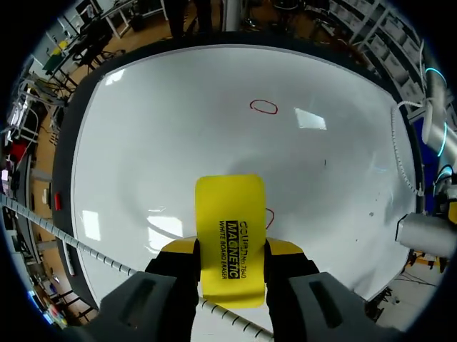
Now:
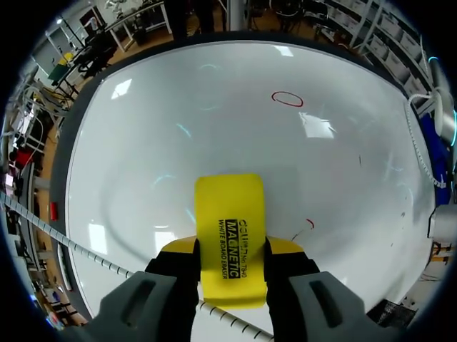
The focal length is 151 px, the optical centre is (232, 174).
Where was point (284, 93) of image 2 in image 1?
[262, 101]
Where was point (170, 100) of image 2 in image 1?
[163, 105]
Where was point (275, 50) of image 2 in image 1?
[261, 55]
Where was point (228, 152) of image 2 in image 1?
[208, 153]
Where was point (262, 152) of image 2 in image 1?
[235, 154]
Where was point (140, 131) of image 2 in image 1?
[139, 133]
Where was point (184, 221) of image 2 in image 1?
[175, 206]
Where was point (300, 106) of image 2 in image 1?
[274, 113]
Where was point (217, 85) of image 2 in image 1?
[203, 93]
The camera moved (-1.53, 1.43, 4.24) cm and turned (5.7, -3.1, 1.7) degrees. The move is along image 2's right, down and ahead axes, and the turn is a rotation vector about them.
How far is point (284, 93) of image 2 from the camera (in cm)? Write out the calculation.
In image 1: (262, 101)
Lens distortion: too large to triangulate
Estimated depth ≈ 15.5 cm
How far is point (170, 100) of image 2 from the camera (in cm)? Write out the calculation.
In image 1: (163, 105)
Lens distortion: too large to triangulate
Estimated depth ≈ 16.0 cm
